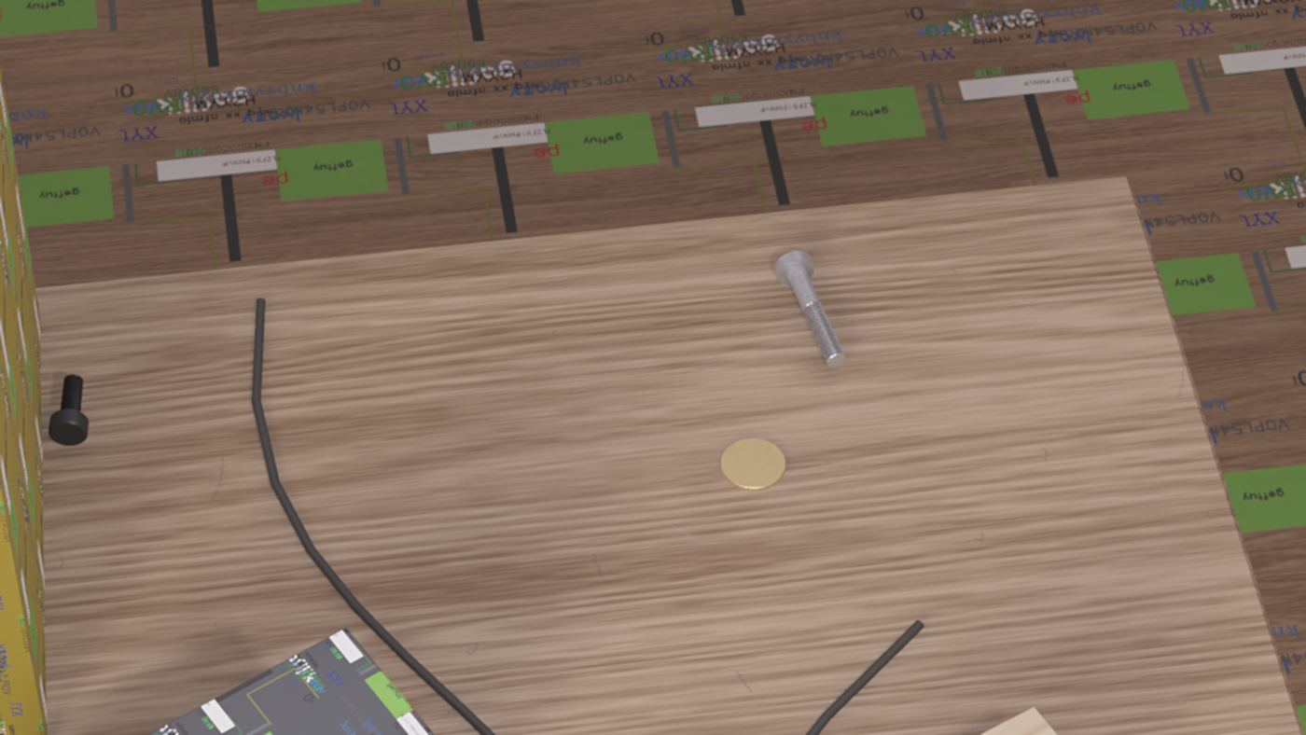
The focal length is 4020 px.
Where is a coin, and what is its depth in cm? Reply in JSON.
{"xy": [753, 464], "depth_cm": 154.5}
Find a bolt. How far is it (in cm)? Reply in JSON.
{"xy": [798, 278], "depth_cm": 159.7}
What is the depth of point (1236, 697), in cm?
147.7
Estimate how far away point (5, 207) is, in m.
1.46
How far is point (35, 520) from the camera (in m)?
1.49
